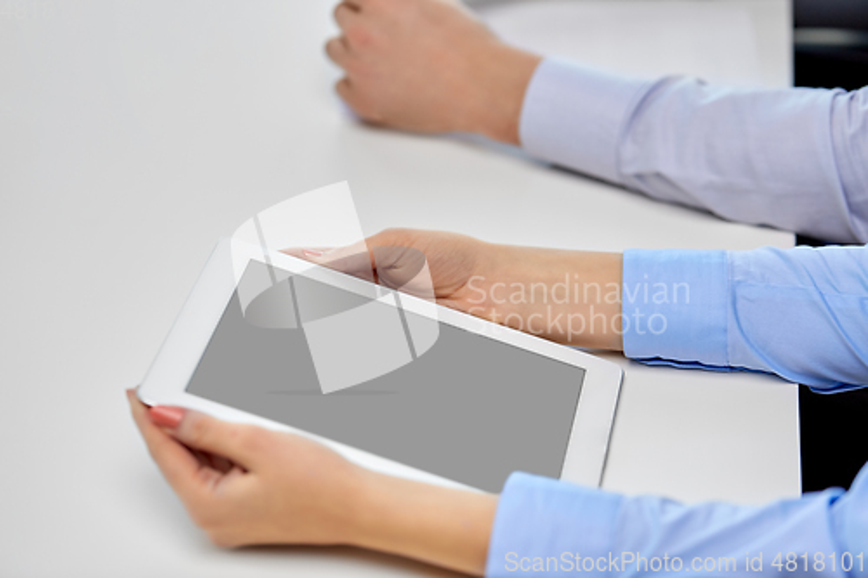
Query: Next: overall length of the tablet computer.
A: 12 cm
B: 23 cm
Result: B
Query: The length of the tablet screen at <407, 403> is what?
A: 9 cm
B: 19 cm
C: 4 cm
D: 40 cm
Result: B
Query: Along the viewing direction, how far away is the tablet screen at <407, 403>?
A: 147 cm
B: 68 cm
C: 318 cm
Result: B
